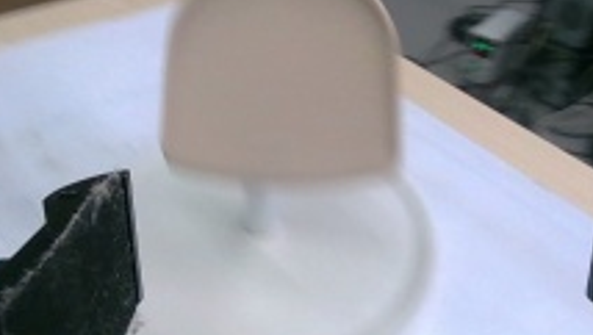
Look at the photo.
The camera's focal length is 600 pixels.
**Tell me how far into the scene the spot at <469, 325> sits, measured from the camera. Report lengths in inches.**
The spot at <469, 325> sits about 12.6 in away.

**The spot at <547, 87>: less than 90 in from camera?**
yes

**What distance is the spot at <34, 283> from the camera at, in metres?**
I'd estimate 0.070 m.

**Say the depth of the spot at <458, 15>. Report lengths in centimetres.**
About 210.4 cm from the camera.

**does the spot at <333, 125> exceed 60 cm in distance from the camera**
no

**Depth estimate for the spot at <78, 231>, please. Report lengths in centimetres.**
Maybe 8.1 cm.

